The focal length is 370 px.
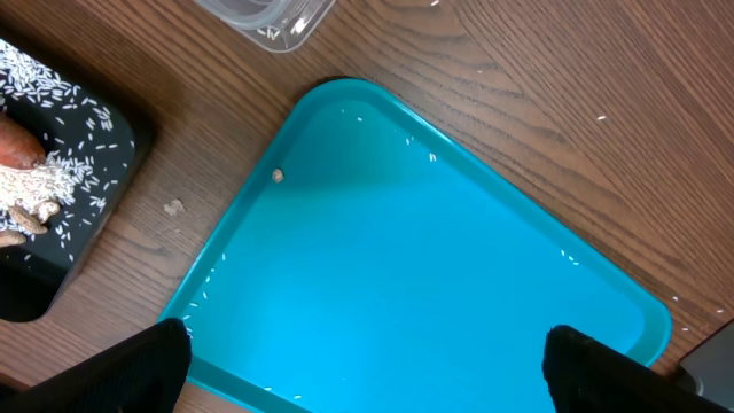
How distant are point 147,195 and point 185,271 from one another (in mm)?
70

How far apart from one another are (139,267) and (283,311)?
0.126 metres

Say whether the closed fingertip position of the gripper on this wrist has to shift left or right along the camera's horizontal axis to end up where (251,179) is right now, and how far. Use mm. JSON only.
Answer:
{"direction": "left", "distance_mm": 87}

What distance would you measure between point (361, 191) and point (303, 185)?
4.7 centimetres

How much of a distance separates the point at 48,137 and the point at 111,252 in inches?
3.87

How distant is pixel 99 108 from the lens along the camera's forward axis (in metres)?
0.261

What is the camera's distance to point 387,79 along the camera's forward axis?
0.278m

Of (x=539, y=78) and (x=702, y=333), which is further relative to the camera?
(x=702, y=333)

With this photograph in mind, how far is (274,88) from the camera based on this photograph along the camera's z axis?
27.4 centimetres

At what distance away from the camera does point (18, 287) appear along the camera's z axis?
290 millimetres

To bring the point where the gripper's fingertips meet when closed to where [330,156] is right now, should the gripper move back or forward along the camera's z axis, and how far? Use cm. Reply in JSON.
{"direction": "forward", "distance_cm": 19.4}

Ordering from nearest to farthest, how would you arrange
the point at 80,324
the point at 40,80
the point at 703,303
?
the point at 40,80
the point at 80,324
the point at 703,303

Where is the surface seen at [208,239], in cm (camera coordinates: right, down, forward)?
(-12.7, 2.5, 29.5)

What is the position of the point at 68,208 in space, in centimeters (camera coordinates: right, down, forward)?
(-23.1, 0.0, 28.3)

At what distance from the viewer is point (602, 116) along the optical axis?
29.9 centimetres

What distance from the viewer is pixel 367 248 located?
317 mm

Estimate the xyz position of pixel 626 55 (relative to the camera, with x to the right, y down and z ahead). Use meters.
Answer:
(0.200, -0.118, 0.285)

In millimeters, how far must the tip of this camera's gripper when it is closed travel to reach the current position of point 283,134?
206

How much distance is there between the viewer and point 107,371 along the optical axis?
6.7 centimetres

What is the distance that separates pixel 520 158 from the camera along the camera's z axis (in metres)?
0.305

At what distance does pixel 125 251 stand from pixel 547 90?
1.195ft

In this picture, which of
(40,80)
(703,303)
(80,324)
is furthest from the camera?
(703,303)

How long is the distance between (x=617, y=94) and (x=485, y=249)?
0.532 ft

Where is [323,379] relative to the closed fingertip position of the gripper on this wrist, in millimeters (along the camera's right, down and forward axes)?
(-41, 131, 261)

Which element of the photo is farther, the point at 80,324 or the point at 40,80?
the point at 80,324

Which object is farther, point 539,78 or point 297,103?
point 539,78

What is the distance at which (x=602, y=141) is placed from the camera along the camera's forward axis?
305mm
